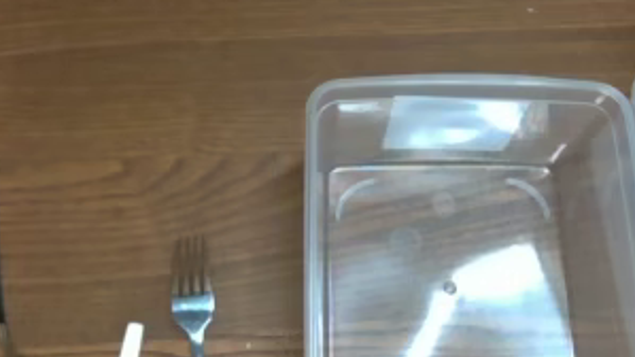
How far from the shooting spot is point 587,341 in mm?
431

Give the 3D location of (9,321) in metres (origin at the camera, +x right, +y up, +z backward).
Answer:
(-0.190, -0.089, -0.435)

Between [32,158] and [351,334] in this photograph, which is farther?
[32,158]

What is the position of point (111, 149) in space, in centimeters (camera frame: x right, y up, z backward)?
(-13.7, 1.8, -48.0)

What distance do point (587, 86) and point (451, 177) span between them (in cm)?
11.8

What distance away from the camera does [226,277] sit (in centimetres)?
44.7

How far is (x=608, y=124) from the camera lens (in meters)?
0.39

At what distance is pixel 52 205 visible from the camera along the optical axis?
0.47 metres

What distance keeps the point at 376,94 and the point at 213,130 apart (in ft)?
0.47

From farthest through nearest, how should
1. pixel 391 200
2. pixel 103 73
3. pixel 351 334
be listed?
1. pixel 103 73
2. pixel 391 200
3. pixel 351 334

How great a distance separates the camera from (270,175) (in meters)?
0.47

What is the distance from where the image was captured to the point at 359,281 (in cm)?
44.5

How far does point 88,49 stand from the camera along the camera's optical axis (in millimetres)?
508

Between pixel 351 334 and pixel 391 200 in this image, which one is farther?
pixel 391 200

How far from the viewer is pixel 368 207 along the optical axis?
465 mm

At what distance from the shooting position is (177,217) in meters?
0.46

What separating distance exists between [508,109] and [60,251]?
0.29 m

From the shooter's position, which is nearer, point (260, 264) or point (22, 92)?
point (260, 264)

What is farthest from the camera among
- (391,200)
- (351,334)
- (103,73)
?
(103,73)

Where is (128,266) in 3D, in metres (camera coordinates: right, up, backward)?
(-0.120, -0.057, -0.449)

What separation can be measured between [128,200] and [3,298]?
9.7 centimetres

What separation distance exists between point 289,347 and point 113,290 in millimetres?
117

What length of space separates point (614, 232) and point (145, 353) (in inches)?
12.50
